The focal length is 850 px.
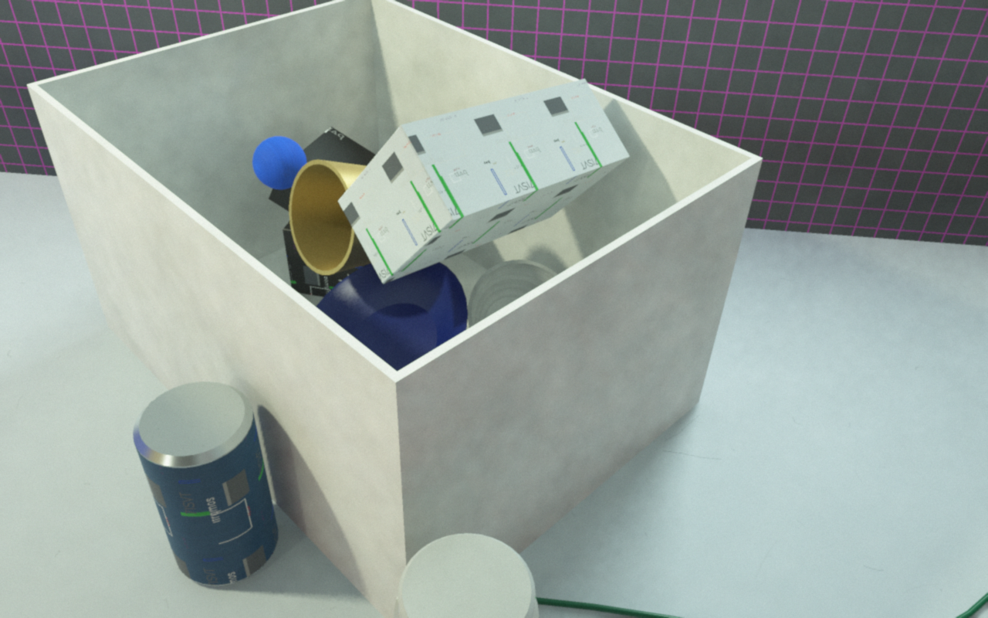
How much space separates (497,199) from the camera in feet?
1.630

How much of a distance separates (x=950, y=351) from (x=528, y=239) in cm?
37.9

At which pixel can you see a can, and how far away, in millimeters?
[208,480], 471 millimeters

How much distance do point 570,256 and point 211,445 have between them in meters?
0.346

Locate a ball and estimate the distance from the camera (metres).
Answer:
[278,161], 0.622 metres

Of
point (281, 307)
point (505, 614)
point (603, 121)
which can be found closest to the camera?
point (505, 614)

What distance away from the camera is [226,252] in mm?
450

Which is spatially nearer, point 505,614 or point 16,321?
point 505,614

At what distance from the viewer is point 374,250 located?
539mm

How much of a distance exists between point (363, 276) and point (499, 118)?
18.1 centimetres

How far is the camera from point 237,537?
1.673ft

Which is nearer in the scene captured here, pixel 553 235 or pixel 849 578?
pixel 849 578

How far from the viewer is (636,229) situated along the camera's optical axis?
470 millimetres

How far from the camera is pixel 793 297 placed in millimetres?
786

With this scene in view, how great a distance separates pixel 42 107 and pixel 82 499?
10.68 inches

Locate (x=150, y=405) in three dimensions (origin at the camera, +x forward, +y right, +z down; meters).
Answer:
(0.488, -0.198, 0.056)

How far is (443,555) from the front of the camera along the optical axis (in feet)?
1.308

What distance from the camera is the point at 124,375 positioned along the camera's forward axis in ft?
2.228

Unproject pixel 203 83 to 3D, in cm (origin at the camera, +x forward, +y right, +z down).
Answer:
(67.4, -23.2, -18.0)
